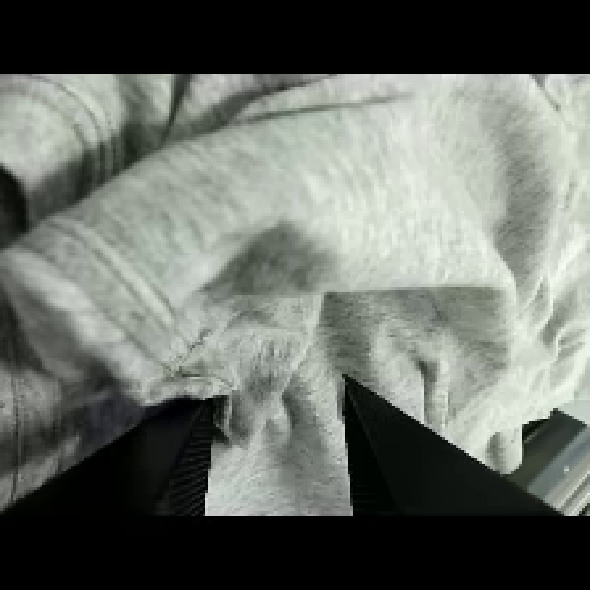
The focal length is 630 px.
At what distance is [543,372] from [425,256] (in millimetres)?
254

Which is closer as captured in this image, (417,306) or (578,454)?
(417,306)

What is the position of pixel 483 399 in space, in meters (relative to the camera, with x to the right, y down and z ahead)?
(0.075, 0.034, 0.227)

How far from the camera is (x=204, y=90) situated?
0.14 m

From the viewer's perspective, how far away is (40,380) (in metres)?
0.14

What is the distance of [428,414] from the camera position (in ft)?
0.71

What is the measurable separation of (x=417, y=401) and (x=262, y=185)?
0.11 m

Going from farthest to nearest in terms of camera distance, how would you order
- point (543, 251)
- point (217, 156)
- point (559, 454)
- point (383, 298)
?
point (559, 454) > point (543, 251) > point (383, 298) > point (217, 156)

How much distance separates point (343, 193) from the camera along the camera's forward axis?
0.429 feet

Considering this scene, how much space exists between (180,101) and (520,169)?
5.83 inches

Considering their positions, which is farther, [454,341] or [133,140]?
[454,341]

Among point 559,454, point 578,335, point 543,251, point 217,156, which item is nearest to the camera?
point 217,156

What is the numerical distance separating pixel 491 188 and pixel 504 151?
0.01m

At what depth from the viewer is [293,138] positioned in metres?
0.13

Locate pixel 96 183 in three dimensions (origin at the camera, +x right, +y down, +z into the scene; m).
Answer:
(-0.036, -0.024, 0.127)

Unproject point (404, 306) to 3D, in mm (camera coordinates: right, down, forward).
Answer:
(40, 1, 195)

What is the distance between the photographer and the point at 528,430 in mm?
542

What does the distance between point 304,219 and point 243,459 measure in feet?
0.33

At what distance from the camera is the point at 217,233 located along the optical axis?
0.388ft

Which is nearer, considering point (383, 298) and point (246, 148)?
point (246, 148)

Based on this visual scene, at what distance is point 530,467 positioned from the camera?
52.6 cm

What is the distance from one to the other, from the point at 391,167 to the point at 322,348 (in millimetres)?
66

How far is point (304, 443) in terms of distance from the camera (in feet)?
0.66
